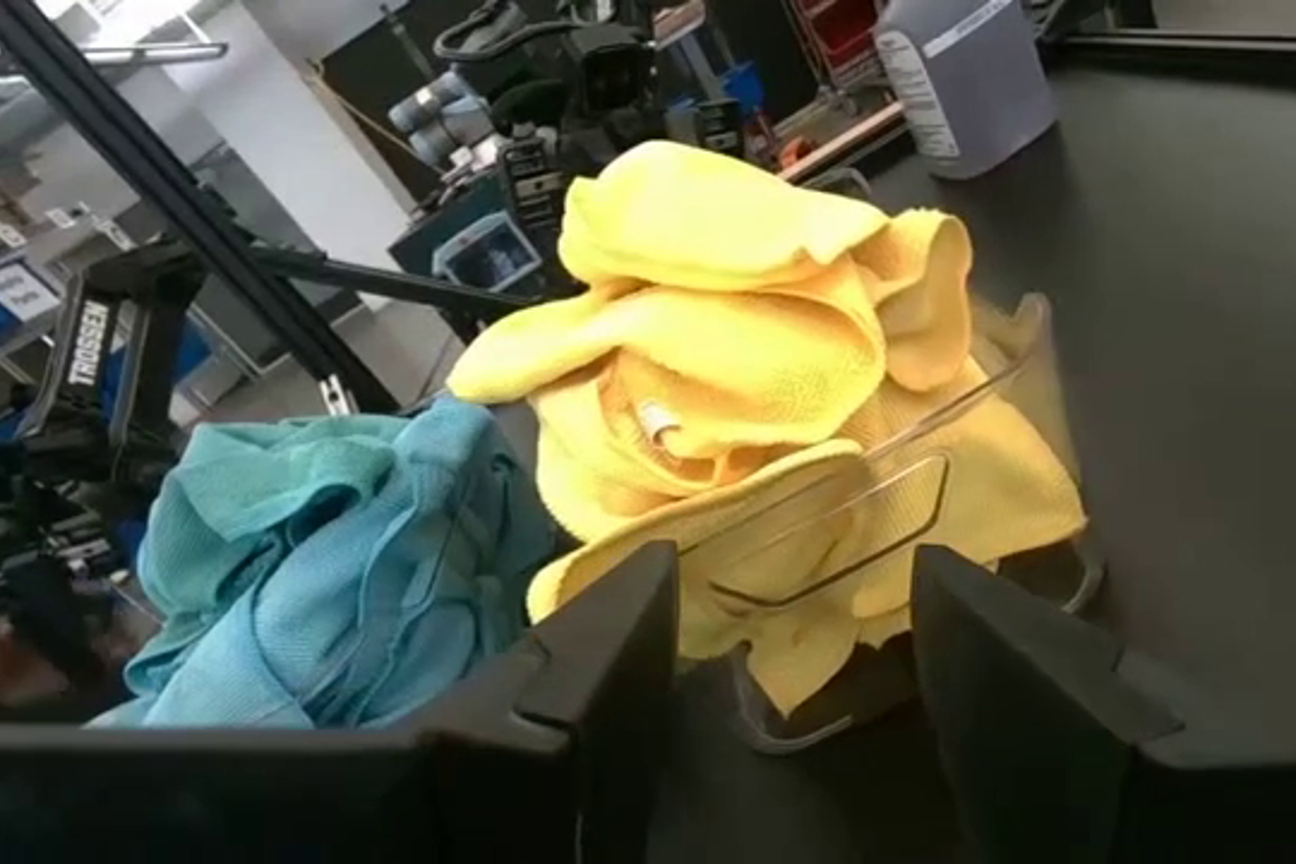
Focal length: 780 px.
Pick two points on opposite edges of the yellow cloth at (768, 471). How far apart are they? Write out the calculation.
Physical span ≈ 21.2 cm
Edges: (631, 149), (846, 653)
Span in the image = √((846 − 631)² + (653 − 149)²) = 548 px
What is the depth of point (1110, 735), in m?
0.06
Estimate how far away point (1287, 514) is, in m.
0.25
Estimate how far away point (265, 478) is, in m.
0.34
